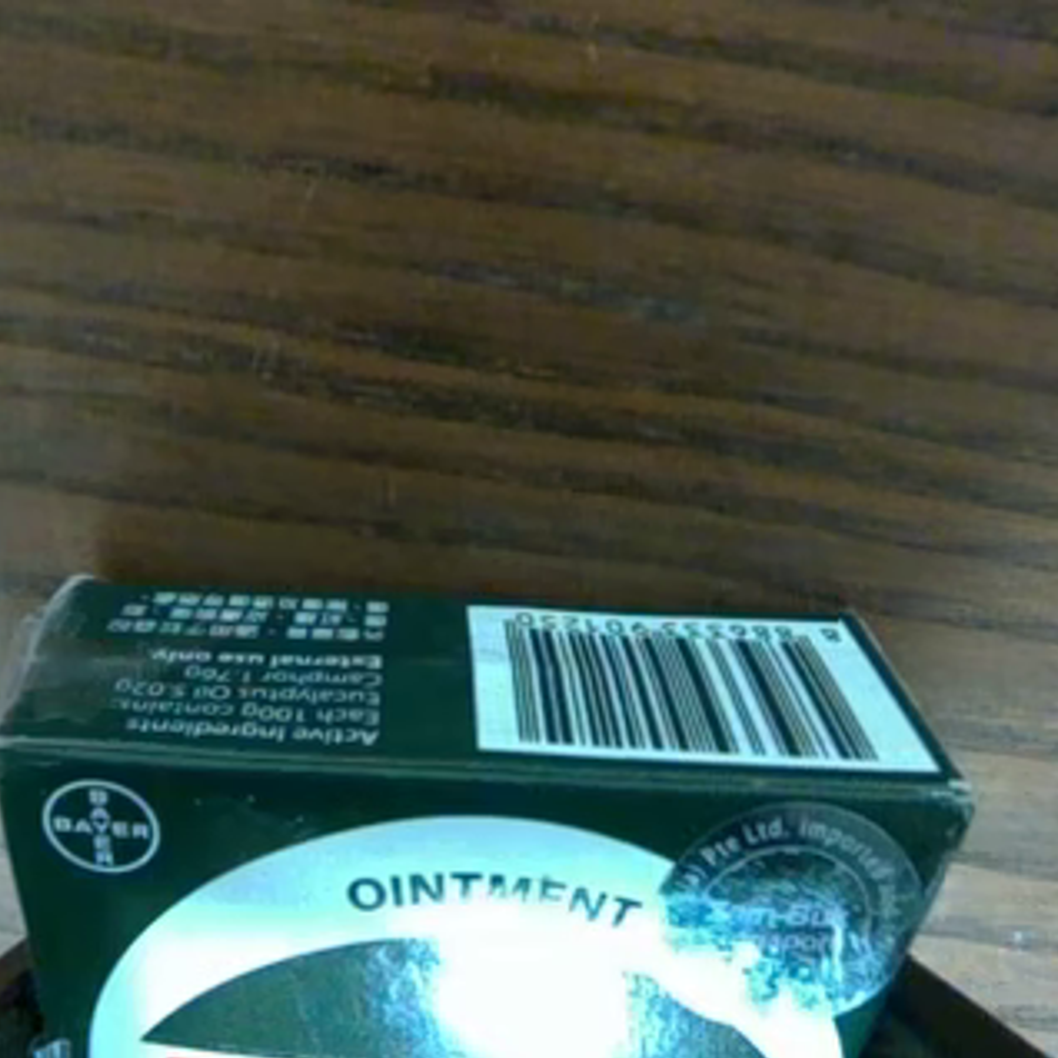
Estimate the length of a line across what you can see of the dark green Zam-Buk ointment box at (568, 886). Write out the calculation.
True size ≈ 6.0 cm
Endpoints: (18, 886), (936, 886)
Apparent size = 936 - 18 = 918 px
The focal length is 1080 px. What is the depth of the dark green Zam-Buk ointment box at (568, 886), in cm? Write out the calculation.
Depth = focal length * true size / apparent size = 1080 * 6.0 / 918 = 7.1 cm
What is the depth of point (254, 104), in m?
0.073
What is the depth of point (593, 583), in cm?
9.0
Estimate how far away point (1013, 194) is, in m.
0.074
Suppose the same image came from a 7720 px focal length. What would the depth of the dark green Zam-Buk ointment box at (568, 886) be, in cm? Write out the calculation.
Depth = focal length * true size / apparent size = 7720 * 6.0 / 918 = 50.5 cm
